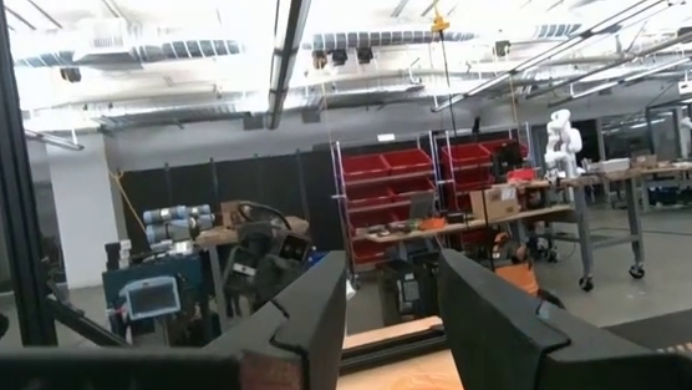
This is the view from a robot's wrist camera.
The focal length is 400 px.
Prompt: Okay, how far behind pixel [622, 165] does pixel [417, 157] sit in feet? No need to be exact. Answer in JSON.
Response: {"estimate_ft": 4}

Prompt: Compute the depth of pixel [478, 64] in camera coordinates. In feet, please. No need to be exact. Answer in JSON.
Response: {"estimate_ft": 17}

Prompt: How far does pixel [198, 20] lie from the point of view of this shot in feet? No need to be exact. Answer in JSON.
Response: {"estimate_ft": 12}

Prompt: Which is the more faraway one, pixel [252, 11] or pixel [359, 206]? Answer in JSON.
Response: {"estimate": "pixel [359, 206]"}

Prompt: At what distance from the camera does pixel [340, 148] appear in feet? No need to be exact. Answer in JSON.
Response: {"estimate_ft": 15}

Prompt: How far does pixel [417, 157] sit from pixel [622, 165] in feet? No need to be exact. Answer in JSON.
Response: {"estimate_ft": 6}

